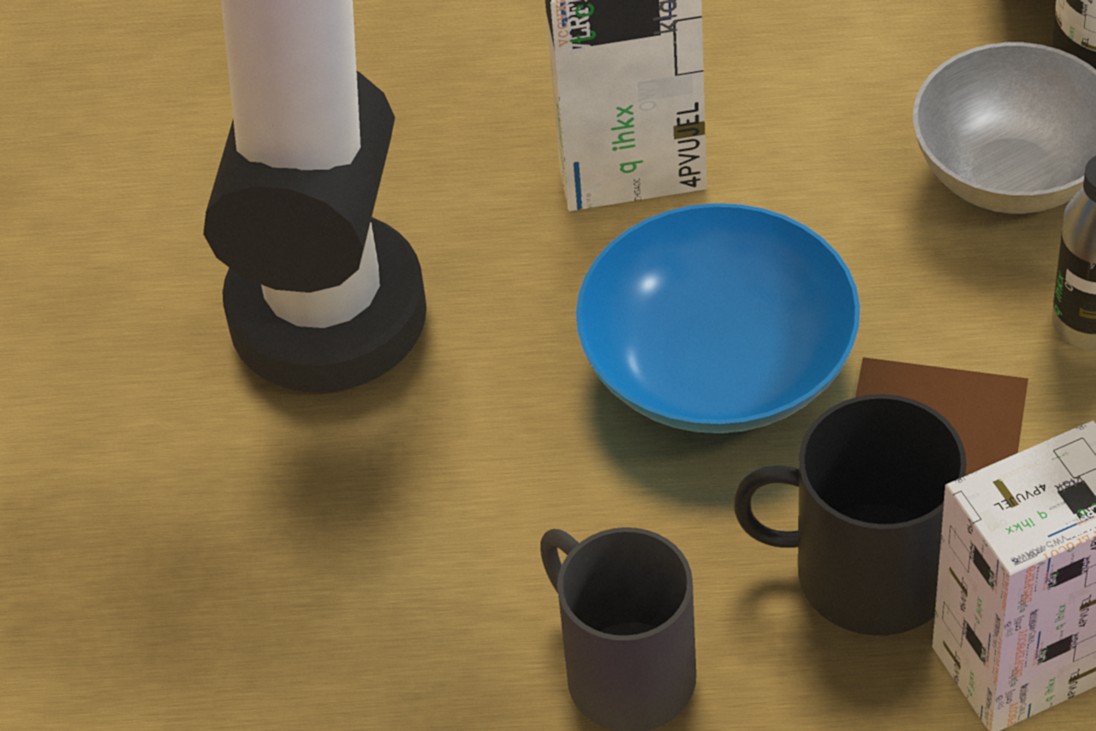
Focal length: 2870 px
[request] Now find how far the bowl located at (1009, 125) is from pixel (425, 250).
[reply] 39 cm
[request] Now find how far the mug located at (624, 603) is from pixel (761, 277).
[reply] 26 cm
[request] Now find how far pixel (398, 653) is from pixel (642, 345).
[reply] 26 cm
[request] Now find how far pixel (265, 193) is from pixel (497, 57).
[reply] 34 cm
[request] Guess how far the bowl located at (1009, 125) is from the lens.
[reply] 186 cm
